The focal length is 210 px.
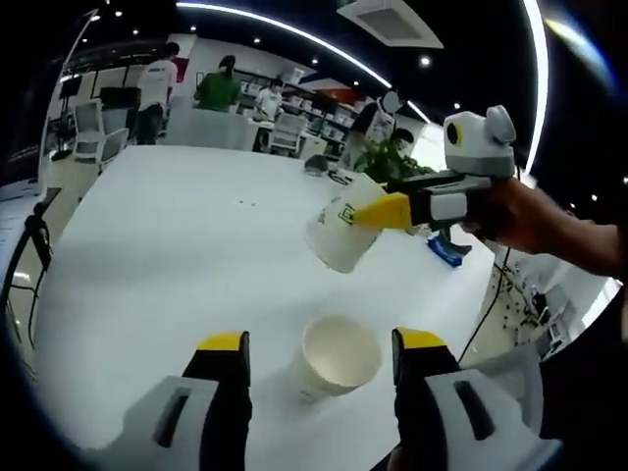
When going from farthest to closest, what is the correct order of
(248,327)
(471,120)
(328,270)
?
1. (328,270)
2. (248,327)
3. (471,120)

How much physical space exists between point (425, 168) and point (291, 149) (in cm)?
264.7

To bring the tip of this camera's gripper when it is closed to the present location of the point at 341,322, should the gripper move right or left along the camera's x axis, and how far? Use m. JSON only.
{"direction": "right", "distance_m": 0.024}

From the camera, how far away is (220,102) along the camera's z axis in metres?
1.68

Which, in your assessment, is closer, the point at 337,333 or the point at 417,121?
the point at 337,333

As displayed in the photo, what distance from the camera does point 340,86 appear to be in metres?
5.00

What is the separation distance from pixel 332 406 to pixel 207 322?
20.2 centimetres

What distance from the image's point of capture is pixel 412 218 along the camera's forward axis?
0.534ft

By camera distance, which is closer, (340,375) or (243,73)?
(340,375)

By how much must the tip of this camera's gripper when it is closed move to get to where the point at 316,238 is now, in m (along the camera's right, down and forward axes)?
(0.000, -0.048, 0.074)

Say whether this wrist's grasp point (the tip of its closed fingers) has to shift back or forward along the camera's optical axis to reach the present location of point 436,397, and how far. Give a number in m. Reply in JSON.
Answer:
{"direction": "back", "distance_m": 0.079}

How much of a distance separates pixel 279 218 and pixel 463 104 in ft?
16.73

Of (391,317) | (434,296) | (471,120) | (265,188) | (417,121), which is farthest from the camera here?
(417,121)

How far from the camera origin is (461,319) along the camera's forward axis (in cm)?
44.0

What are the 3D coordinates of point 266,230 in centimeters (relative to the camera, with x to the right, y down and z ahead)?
(-12.4, -1.5, 47.9)

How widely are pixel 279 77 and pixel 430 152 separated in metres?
4.56

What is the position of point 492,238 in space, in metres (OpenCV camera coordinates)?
(0.204, 0.003, 0.183)

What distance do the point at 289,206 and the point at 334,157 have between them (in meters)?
5.09

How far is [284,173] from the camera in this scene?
2.953 feet

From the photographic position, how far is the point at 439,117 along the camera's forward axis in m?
4.32

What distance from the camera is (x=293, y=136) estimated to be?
2927 millimetres

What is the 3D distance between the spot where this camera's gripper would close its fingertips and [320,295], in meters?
0.25

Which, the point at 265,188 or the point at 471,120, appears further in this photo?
the point at 265,188

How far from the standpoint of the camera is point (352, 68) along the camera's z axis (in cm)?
405.2

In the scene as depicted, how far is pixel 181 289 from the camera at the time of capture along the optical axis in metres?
0.26

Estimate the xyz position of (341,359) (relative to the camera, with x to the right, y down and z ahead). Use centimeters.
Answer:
(1.9, 10.4, 15.3)

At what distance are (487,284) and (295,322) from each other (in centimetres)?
93.6
